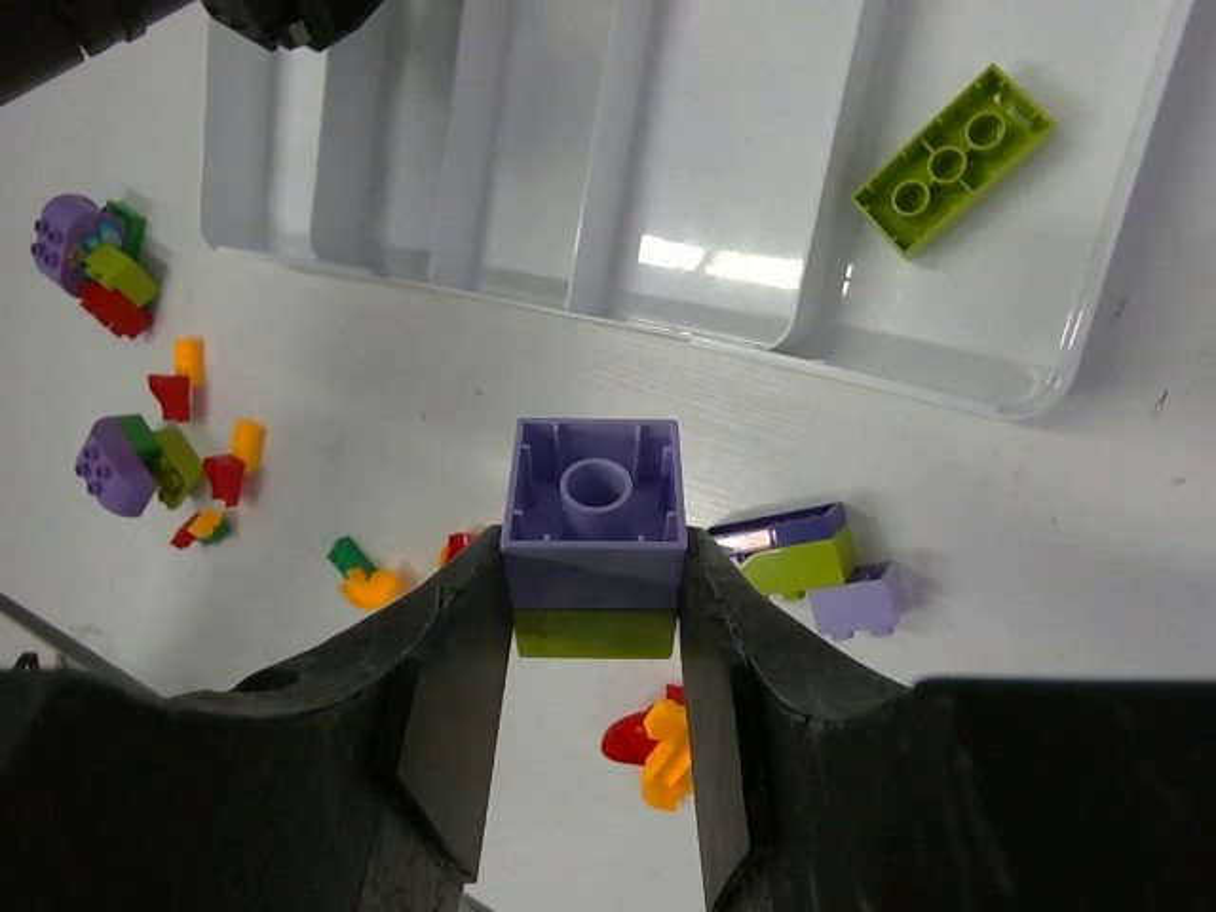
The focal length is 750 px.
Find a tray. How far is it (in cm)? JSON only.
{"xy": [639, 162], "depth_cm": 34.3}
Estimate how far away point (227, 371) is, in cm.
49.5
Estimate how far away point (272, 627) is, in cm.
50.5
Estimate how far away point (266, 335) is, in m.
0.474
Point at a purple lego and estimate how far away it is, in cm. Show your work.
Pixel: (593, 531)
Endpoints: (594, 420), (594, 607)
Size in pixels = 607 - 420 = 187 px
Physical size ≈ 3.6 cm
Depth = focal length * physical size / size in pixels = 750 * 3.6 / 187 = 14.4 cm
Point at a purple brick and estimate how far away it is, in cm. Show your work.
Pixel: (867, 603)
Endpoints: (812, 606), (903, 597)
Size in pixels = sqrt((903 - 812)^2 + (606 - 597)^2) = 91 px
Physical size ≈ 3.6 cm
Depth = focal length * physical size / size in pixels = 750 * 3.6 / 91 = 29.7 cm
